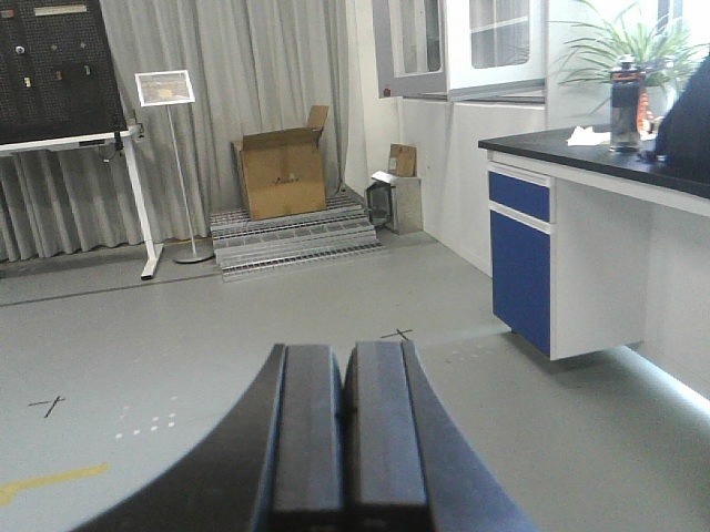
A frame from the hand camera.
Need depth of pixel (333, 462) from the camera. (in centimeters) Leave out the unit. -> 8.1
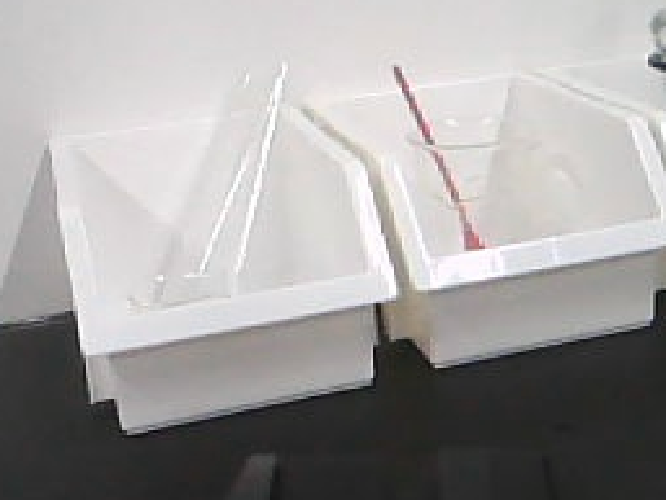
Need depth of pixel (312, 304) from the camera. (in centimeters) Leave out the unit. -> 61.1
